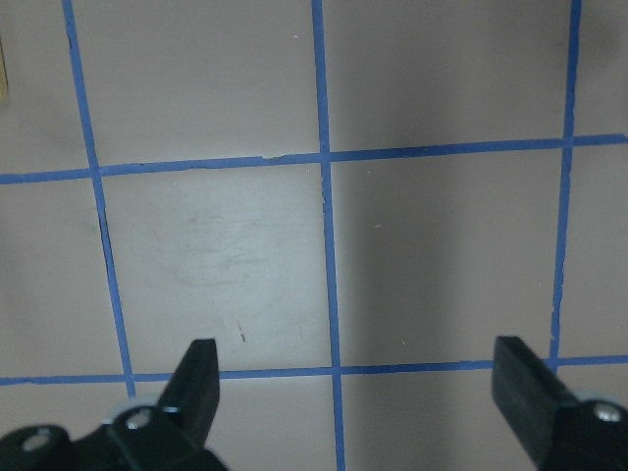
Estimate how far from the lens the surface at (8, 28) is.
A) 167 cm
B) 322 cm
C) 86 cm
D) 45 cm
D
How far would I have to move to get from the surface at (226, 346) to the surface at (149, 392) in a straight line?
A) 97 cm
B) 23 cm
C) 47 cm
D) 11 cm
D
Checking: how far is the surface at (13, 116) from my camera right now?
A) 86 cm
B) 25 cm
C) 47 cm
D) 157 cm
C
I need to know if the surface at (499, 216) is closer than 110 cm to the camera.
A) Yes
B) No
A
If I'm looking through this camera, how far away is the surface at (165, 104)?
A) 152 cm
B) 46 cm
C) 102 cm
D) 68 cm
B
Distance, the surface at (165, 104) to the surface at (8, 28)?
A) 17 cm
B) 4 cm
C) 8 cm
A
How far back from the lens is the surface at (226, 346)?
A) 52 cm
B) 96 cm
A
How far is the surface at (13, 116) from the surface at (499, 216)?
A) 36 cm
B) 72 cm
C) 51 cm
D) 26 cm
C
